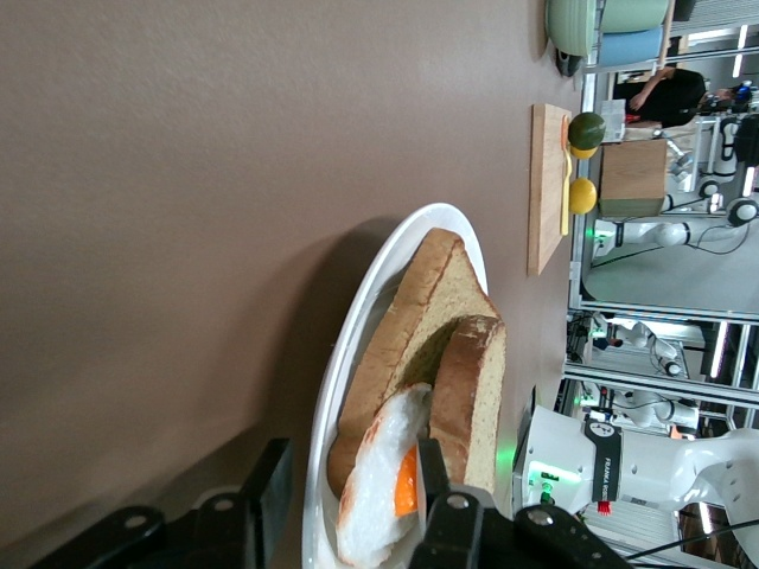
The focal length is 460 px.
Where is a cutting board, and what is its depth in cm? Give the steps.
Position in the image: (547, 159)
Edges: (546, 263), (552, 105)
Apparent size = sqrt((552 - 546)^2 + (263 - 105)^2) = 158 px
True size ≈ 23.9 cm
Depth = focal length * true size / apparent size = 460 * 23.9 / 158 = 69.6 cm
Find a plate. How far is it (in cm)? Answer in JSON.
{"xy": [314, 524], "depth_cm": 15.3}
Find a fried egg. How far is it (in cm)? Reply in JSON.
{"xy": [375, 516], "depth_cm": 19.7}
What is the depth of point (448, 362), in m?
0.202
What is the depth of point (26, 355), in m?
0.099
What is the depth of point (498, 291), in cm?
51.0
